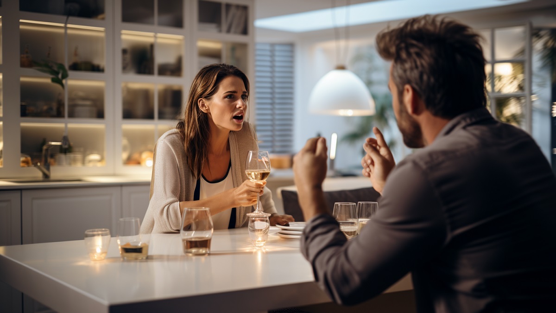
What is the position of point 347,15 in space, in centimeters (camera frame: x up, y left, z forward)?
(162, -80, 602)

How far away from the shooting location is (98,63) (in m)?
4.12

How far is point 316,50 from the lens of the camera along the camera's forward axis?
22.6 feet

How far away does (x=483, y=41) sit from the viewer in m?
1.23

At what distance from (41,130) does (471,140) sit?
359 centimetres

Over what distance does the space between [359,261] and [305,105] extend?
20.0 feet

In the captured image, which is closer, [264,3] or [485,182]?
[485,182]

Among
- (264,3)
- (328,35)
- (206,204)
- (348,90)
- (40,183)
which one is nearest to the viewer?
(206,204)

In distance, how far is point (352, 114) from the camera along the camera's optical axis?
4684mm

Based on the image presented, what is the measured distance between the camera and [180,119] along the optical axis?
97.0 inches

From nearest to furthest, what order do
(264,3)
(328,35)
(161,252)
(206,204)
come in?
(161,252), (206,204), (264,3), (328,35)

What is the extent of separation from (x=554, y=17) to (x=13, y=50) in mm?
4764

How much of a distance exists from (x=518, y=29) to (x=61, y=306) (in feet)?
16.8

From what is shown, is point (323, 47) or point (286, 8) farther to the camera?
point (323, 47)

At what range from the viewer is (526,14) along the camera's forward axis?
5.14 metres

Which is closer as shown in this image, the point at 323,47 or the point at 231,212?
the point at 231,212

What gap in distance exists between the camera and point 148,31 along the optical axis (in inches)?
168

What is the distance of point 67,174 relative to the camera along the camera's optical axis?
12.9 ft

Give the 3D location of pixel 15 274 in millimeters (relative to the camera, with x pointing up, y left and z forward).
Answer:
(-328, 733, 1462)

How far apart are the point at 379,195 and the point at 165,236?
1453mm

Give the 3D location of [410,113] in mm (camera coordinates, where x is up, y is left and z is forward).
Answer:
(90, -279, 1101)

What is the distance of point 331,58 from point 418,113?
592cm

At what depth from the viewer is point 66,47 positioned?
396 cm
